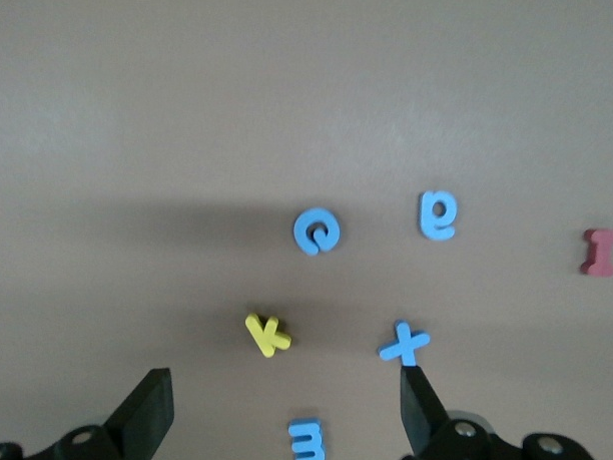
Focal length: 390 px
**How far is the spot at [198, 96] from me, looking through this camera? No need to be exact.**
Approximately 27 centimeters

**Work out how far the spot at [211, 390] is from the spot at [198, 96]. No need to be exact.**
Approximately 22 centimeters

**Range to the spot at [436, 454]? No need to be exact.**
Approximately 9 centimeters

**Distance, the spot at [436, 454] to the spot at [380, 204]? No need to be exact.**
Approximately 19 centimeters

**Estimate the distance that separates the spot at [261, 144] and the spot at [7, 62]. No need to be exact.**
Approximately 19 centimeters

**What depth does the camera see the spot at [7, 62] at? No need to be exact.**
Approximately 28 centimeters

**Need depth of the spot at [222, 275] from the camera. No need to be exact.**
Approximately 29 centimeters

